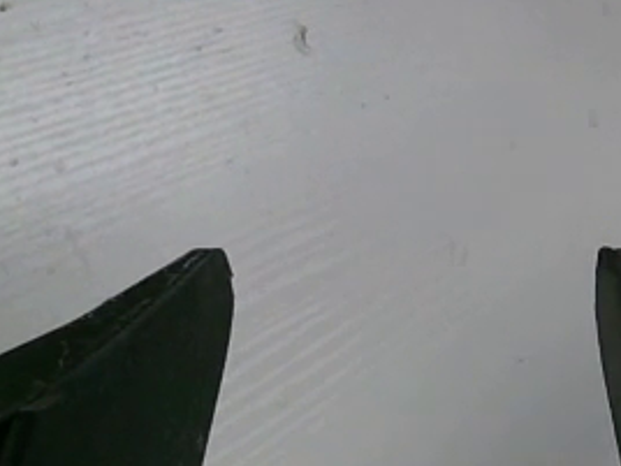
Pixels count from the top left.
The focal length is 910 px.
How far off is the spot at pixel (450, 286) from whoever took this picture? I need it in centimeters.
29.3
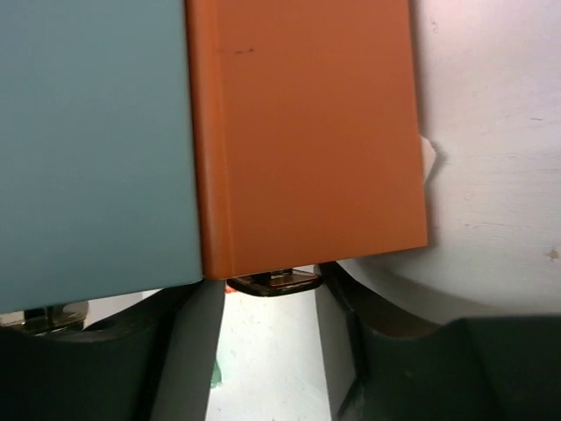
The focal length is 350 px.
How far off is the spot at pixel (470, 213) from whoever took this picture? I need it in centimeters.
10.3
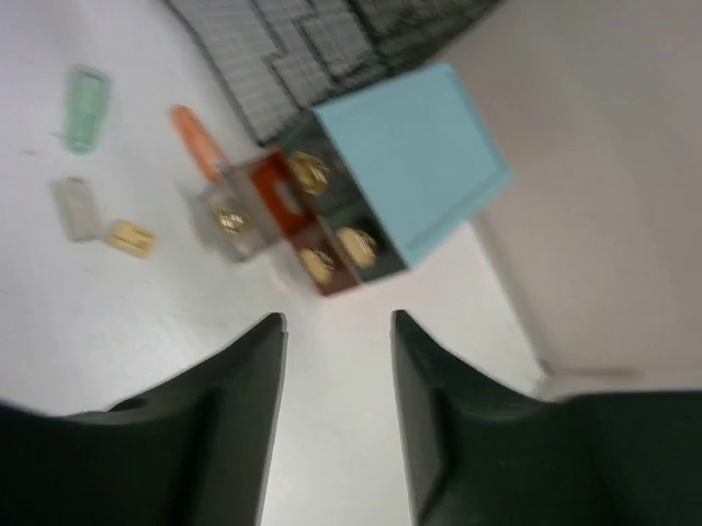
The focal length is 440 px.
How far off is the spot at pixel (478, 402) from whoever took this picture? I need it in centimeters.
7.2
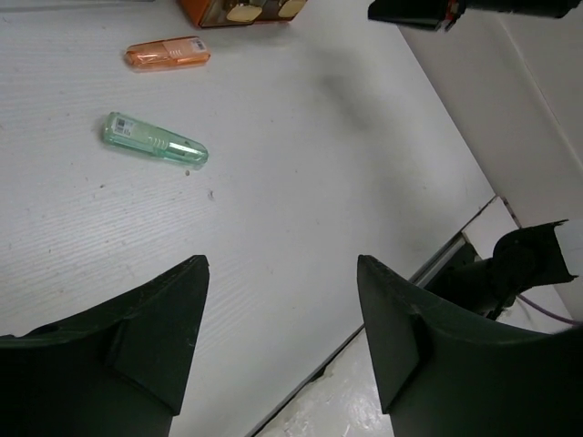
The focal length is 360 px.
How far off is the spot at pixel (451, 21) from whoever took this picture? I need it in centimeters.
38.4
